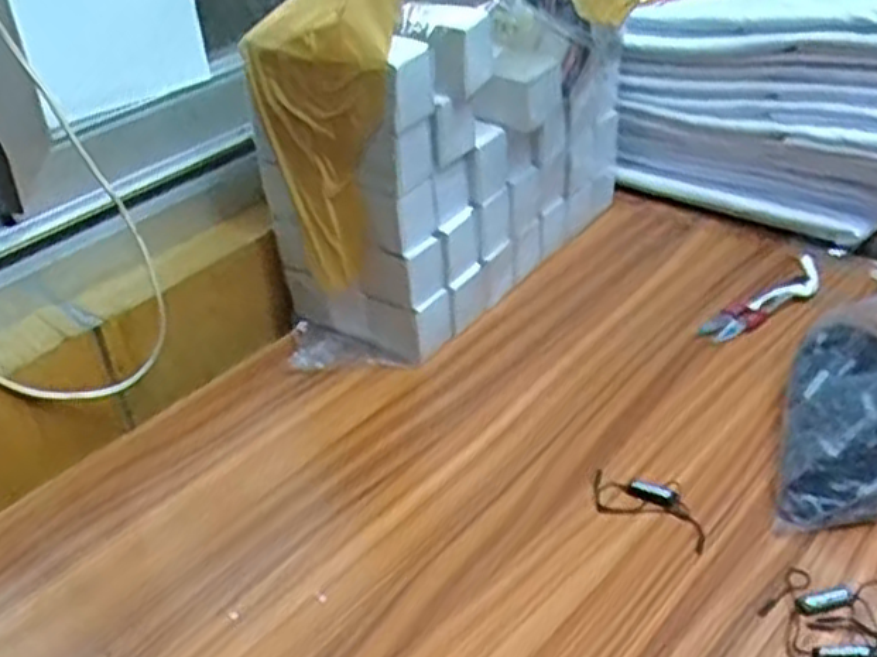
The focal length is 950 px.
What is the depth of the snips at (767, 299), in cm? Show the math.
Endpoints: (702, 337), (814, 259)
Real span ≈ 9.9 cm
Span in pixels = sqrt((814 - 702)^2 + (337 - 259)^2) = 136 px
Depth = focal length * real span / span in pixels = 950 * 9.9 / 136 = 69.2 cm
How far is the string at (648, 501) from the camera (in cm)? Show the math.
Endpoints: (591, 484), (706, 534)
Real span ≈ 7.1 cm
Span in pixels = sqrt((706 - 591)^2 + (534 - 484)^2) = 125 px
Depth = focal length * real span / span in pixels = 950 * 7.1 / 125 = 54.0 cm
